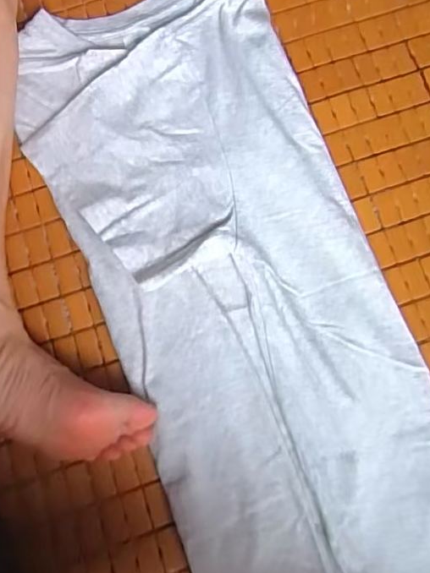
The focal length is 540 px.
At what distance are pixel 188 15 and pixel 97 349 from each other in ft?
1.110

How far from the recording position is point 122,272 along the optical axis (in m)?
0.488

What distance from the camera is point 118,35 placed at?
0.502 m

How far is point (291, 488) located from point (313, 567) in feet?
0.201

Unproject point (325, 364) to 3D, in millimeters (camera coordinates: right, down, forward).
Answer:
(94, 63, 498)

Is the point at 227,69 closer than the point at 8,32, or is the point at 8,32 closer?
the point at 8,32

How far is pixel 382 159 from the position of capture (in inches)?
20.85

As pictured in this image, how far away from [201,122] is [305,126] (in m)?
0.100

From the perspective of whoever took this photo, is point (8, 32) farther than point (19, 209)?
No

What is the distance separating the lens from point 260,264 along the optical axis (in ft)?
1.592

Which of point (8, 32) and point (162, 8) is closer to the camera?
point (8, 32)

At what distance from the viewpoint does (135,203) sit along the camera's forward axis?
491mm

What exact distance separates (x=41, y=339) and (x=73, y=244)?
90 millimetres

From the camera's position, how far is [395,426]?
0.512 meters

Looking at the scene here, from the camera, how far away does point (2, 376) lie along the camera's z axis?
44.6 centimetres

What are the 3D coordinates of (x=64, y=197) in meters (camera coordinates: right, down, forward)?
(-0.140, -0.083, 0.485)

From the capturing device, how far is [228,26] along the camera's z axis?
509mm

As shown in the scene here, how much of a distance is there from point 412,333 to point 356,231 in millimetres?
101

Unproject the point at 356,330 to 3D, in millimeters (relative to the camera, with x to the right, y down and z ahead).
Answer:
(124, 34, 508)

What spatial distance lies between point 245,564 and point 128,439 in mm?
139

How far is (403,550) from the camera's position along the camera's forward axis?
504 millimetres
